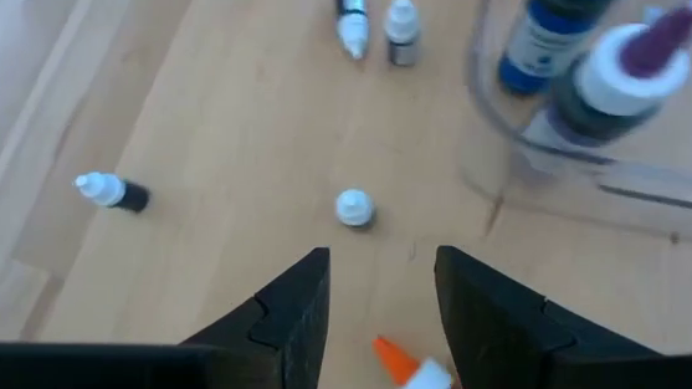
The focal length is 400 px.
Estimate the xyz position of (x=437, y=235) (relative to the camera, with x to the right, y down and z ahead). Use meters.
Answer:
(0.051, 0.023, 0.226)

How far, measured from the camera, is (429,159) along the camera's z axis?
0.776 feet

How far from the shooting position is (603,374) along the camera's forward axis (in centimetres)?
4.6

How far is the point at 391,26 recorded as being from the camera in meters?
0.222

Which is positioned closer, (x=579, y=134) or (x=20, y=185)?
(x=579, y=134)

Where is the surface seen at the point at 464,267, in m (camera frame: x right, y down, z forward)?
(0.026, 0.016, 0.089)

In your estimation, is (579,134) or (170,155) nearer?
(579,134)

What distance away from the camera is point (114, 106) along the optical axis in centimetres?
27.3

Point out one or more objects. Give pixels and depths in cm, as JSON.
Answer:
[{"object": "orange-tipped bottle", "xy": [413, 377], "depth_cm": 18.8}]

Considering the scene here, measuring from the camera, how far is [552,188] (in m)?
0.224

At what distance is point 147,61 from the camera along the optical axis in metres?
0.278

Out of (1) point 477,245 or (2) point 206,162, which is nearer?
(1) point 477,245

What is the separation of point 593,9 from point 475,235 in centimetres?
11.8

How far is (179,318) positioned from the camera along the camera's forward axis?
234mm

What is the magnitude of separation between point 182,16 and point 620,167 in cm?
29.7

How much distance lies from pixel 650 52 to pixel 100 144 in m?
0.298

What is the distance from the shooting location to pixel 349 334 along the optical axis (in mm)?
220

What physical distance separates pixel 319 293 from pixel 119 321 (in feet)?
0.685
